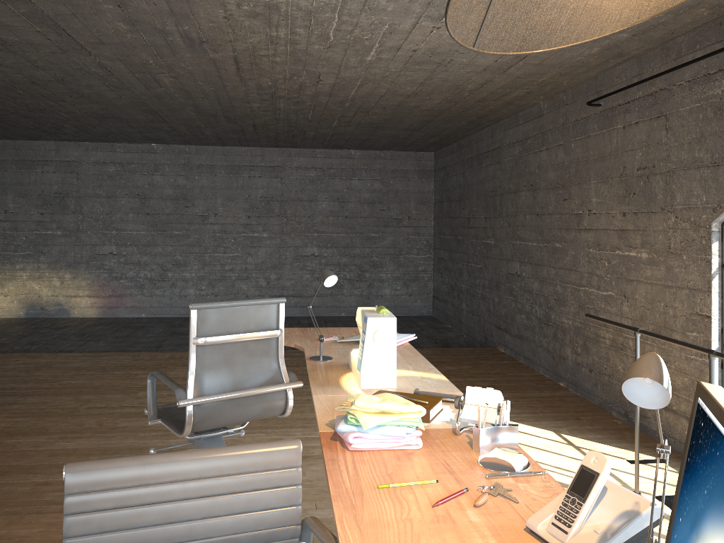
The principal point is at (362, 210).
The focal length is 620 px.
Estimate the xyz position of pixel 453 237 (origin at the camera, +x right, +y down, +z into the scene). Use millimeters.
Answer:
(1282, 369, 8735)

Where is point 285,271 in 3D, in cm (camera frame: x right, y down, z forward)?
(-117, 93, 961)

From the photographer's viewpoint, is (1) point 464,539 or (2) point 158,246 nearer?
(1) point 464,539

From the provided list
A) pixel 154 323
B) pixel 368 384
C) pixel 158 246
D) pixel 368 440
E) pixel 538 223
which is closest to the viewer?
pixel 368 440

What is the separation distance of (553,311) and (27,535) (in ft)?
13.9

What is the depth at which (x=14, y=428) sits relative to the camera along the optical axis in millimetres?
4029

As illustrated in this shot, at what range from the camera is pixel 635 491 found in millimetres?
3128

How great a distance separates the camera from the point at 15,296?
910 cm

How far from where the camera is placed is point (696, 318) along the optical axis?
362 centimetres

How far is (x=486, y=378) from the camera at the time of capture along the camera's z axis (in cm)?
551

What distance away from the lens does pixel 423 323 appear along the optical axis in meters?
9.09

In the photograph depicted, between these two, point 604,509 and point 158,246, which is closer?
point 604,509

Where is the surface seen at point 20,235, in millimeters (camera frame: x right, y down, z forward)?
(-5000, 365, 9128)

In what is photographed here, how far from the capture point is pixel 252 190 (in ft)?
31.4

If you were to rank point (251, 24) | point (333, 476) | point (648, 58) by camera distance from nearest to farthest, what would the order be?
point (333, 476)
point (251, 24)
point (648, 58)

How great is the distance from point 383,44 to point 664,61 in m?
1.79

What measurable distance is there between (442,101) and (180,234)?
5172 millimetres

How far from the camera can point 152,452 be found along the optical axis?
284 centimetres

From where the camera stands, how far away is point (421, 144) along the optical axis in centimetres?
901

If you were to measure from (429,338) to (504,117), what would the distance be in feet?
9.95

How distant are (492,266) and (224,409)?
4977mm

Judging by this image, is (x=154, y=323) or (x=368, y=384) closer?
(x=368, y=384)

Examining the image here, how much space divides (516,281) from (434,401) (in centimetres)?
458
